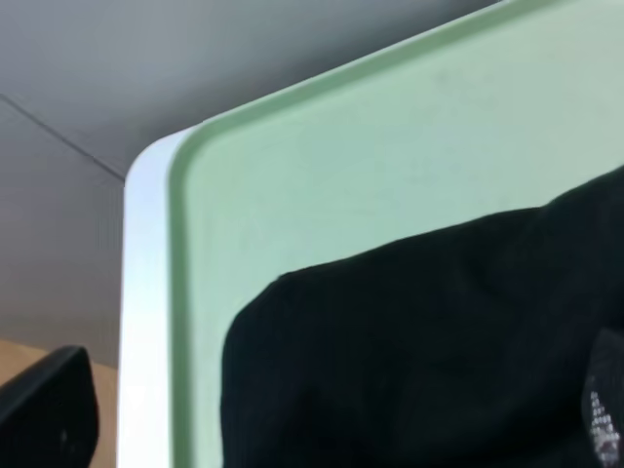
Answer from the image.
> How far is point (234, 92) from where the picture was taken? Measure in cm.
37.0 cm
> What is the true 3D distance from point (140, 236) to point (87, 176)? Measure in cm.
10.9 cm
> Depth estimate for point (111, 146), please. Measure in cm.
40.0 cm
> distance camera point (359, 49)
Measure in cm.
35.2 cm
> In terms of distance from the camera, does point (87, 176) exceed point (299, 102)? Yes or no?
yes
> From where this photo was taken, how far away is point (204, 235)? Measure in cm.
33.2 cm
